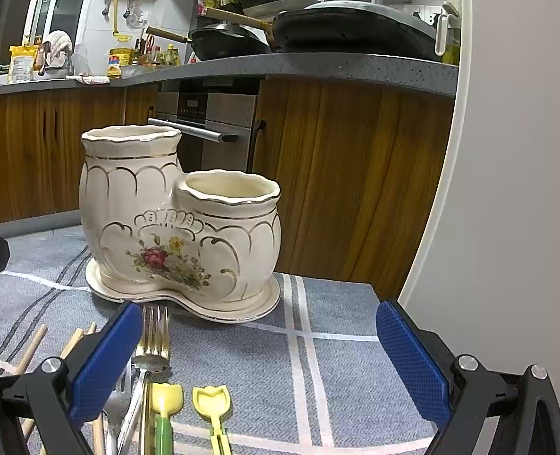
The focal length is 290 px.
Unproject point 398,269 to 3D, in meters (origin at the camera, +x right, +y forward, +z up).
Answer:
(0.185, 0.423, -0.065)

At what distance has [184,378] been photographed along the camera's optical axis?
182 mm

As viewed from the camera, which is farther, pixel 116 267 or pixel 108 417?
pixel 116 267

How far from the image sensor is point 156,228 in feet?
0.651

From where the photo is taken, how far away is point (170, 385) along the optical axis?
17.2 cm

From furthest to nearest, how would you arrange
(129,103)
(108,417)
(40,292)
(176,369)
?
(129,103) → (40,292) → (176,369) → (108,417)

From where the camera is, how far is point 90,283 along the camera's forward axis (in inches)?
8.54

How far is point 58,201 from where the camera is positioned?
46.53 inches

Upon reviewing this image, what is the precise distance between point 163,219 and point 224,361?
0.118 meters

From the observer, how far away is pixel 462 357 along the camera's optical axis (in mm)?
68

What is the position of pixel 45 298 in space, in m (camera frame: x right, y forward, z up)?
(-0.224, 0.206, -0.070)

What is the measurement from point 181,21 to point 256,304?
198.1cm

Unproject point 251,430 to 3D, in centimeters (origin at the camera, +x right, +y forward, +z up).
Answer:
(-1.5, 15.3, -13.1)

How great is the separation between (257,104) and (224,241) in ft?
1.555

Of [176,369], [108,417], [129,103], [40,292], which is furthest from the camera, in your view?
[129,103]

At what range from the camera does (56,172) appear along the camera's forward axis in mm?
1118

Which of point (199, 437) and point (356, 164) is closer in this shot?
point (199, 437)

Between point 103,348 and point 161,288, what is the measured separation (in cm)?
17.0

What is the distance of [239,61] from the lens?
1.825ft

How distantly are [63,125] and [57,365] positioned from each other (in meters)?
1.496

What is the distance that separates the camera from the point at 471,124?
0.222 meters

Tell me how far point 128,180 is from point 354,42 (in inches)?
15.40

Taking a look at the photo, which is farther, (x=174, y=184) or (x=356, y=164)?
(x=356, y=164)
